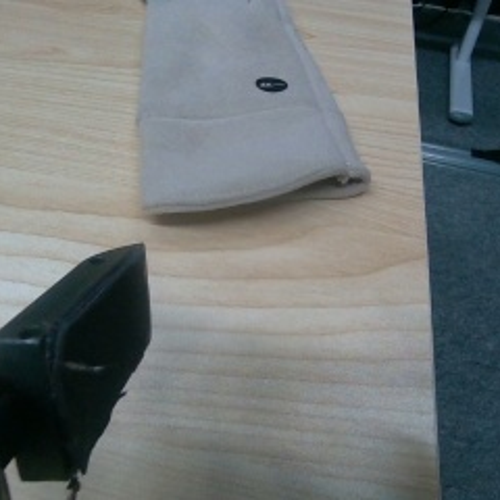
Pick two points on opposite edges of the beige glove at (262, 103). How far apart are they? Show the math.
Physical size ≈ 8.4 cm
Opposite edges: (140, 107), (333, 101)
Size in pixels = sqrt((333 - 140)^2 + (107 - 101)^2) = 193 px
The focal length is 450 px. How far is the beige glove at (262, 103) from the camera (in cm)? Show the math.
Distance from the camera = focal length * physical size / size in pixels = 450 * 8.4 / 193 = 19.6 cm
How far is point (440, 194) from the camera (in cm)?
112.2
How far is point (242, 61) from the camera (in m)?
0.215
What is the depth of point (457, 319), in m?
0.876
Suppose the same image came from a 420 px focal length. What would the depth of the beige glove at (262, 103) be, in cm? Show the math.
Distance from the camera = focal length * physical size / size in pixels = 420 * 8.4 / 193 = 18.3 cm
